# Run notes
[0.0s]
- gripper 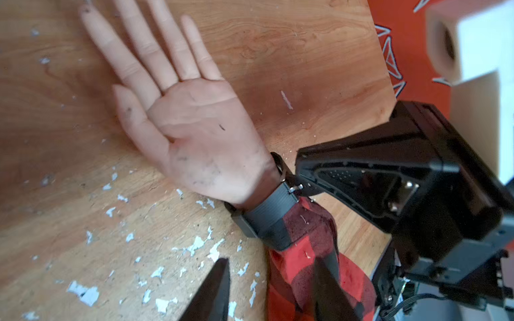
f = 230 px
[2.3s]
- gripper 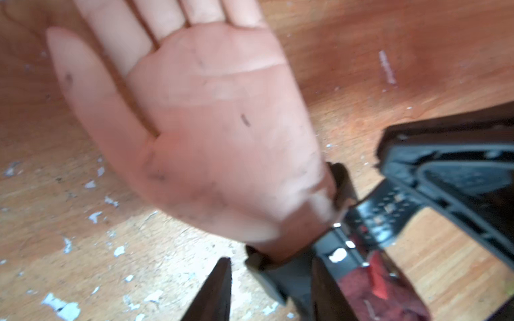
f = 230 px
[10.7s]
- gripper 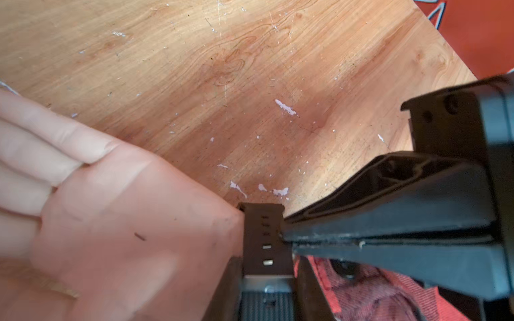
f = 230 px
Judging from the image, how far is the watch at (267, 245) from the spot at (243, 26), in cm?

24.7 cm

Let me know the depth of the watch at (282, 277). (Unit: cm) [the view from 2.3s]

10.9 cm

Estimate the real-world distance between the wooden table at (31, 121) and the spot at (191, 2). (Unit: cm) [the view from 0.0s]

16.8 cm

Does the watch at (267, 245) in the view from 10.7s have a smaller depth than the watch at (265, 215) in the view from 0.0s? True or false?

True

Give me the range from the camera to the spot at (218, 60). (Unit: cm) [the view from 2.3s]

9.7 cm

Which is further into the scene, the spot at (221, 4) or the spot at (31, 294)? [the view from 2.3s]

The spot at (31, 294)

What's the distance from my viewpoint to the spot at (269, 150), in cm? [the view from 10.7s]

23.8 cm

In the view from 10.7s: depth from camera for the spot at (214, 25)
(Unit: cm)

24.8 cm

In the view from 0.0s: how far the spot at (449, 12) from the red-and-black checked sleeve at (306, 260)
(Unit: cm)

18.2 cm

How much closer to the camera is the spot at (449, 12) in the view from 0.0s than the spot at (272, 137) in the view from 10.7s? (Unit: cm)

15.2 cm

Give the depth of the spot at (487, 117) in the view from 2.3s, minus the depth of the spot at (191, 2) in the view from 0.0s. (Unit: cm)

-14.8 cm

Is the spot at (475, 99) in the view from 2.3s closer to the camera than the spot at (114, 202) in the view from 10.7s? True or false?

False

